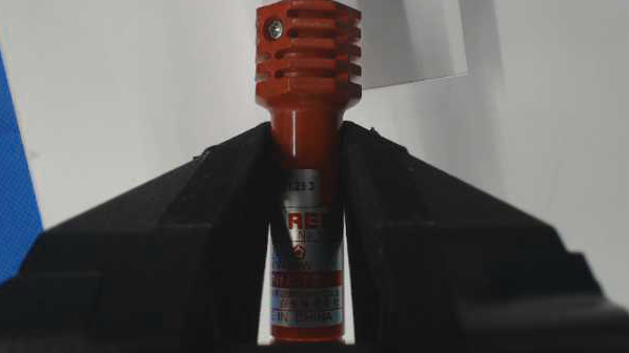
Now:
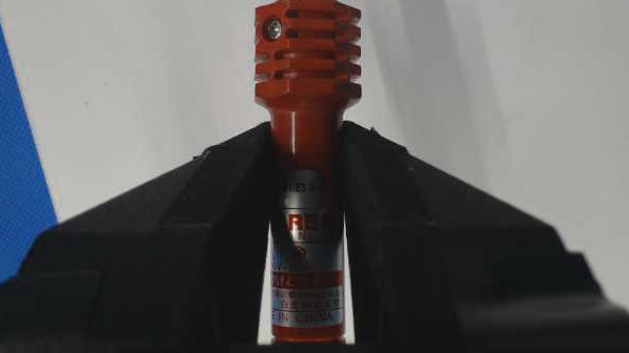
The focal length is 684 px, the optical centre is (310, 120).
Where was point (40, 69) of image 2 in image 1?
hidden
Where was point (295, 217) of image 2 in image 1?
moved
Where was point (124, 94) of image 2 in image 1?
hidden
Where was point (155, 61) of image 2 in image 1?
hidden
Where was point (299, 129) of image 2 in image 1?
moved
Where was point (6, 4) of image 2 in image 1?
[41, 175]
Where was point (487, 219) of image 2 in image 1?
on the gripper
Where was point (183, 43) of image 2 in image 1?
hidden
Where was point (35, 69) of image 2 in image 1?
hidden
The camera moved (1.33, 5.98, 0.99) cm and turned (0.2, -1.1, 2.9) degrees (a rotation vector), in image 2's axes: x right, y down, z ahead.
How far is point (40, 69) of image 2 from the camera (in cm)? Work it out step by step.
Match in image 1: hidden, so can't triangulate
Estimated depth ≈ 21.7 cm
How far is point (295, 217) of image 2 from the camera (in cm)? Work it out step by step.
Match in image 1: it moved, so can't triangulate
Estimated depth ≈ 14.6 cm
